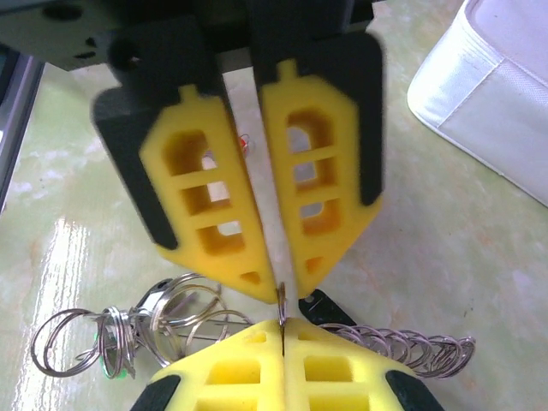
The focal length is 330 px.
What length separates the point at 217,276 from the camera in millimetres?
88

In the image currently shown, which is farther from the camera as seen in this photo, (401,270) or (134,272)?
(401,270)

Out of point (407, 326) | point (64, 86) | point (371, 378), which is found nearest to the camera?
point (371, 378)

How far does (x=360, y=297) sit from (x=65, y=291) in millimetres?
198

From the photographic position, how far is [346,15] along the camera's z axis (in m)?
0.063

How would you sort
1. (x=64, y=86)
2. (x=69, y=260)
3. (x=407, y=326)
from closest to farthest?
(x=69, y=260)
(x=407, y=326)
(x=64, y=86)

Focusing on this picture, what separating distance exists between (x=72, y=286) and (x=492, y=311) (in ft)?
1.006

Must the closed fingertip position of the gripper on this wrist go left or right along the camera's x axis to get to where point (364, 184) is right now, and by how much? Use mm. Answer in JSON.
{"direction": "right", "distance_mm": 20}

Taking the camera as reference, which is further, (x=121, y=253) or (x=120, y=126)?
(x=121, y=253)

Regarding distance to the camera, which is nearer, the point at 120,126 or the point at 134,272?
the point at 120,126

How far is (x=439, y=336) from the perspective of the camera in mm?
239

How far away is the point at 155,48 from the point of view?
6.4 centimetres

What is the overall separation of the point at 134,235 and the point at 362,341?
0.168 meters

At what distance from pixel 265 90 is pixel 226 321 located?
7.16 inches

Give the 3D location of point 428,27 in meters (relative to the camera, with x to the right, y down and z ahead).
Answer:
(0.199, -0.233, 0.432)

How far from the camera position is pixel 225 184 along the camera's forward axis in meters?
0.076

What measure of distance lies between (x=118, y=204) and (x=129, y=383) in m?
0.117

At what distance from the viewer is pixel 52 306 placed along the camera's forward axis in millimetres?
200

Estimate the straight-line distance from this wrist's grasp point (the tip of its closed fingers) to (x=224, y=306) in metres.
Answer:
0.135

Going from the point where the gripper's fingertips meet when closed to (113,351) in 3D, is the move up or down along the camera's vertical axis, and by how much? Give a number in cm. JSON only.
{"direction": "down", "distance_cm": 4.0}

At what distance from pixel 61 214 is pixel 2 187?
4.6 cm

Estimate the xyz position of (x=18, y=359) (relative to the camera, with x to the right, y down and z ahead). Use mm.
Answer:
(-145, 86, 185)

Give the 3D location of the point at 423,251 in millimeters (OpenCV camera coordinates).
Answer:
(121, 37, 274)

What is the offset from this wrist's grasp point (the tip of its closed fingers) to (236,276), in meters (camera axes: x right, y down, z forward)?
(-0.012, -0.018, -0.004)

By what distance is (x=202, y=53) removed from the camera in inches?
2.57

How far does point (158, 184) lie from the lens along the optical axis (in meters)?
0.074

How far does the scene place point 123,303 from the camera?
0.686 feet
